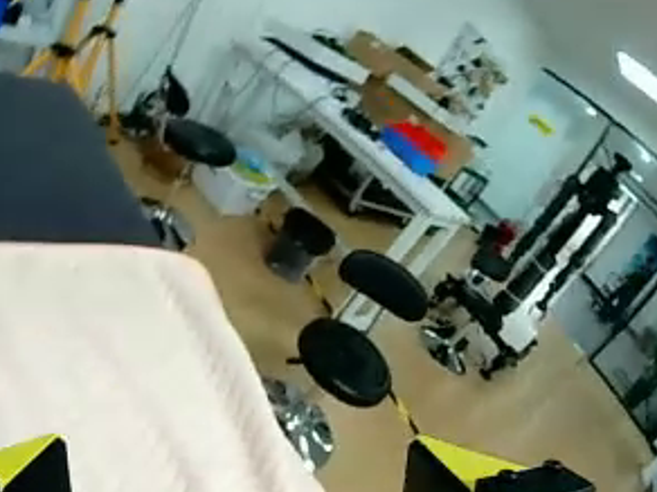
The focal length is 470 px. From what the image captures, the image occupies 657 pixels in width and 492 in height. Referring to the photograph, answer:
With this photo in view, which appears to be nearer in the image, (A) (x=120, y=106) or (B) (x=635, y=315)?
(A) (x=120, y=106)

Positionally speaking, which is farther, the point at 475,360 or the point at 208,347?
the point at 475,360

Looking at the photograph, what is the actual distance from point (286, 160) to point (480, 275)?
1260 mm

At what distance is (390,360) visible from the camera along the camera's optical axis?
2.097 meters

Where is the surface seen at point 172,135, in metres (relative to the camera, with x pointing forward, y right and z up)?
(1.570, -0.536, 0.395)

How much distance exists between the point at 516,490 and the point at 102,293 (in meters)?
0.438

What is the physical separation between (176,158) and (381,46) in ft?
5.096

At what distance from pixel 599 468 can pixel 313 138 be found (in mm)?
2892

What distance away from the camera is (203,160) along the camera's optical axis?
5.224 feet

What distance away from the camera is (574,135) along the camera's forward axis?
13.858 ft

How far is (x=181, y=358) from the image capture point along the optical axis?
0.422 metres

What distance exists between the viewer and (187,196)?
2154 millimetres

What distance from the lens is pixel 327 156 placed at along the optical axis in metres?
3.201

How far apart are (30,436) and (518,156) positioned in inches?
194.82

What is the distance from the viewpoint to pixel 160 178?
213.8 cm

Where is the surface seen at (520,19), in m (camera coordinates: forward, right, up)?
(3.720, 1.819, 2.054)

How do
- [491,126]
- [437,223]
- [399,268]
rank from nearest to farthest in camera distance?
[399,268], [437,223], [491,126]

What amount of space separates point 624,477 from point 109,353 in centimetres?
367.5

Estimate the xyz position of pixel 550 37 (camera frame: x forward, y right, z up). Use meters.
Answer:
(4.097, 2.310, 2.106)

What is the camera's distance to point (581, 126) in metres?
4.180

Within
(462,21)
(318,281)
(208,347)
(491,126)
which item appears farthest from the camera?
(491,126)

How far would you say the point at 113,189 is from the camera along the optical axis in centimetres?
57.8

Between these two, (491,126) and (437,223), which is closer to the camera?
(437,223)
